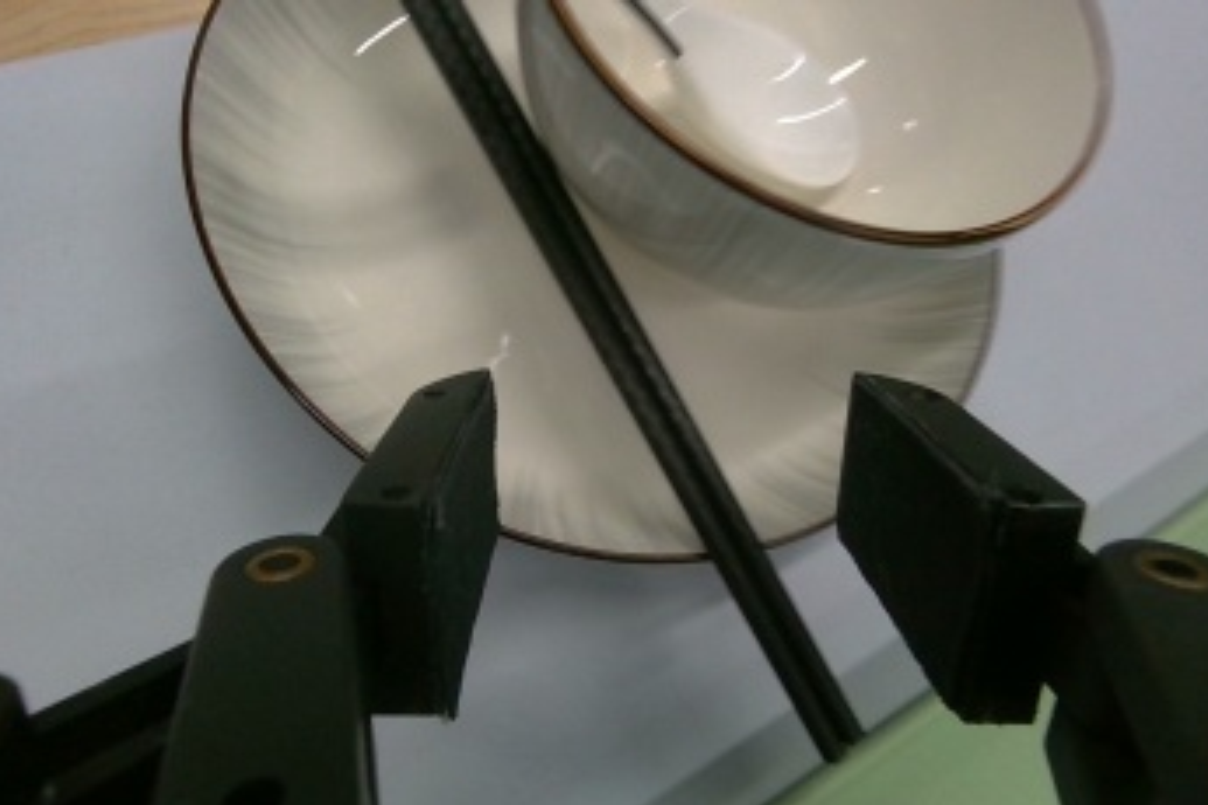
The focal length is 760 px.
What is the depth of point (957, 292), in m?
0.179
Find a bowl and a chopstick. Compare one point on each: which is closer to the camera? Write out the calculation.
Bowl: at (968, 82), depth ≈ 16.6 cm
Chopstick: at (747, 586), depth ≈ 13.7 cm
Compare the depths: 13.7 < 16.6
Closer to the camera: chopstick
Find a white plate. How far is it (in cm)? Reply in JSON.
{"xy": [386, 285], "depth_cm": 16.7}
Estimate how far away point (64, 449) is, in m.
0.152
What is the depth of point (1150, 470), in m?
0.213
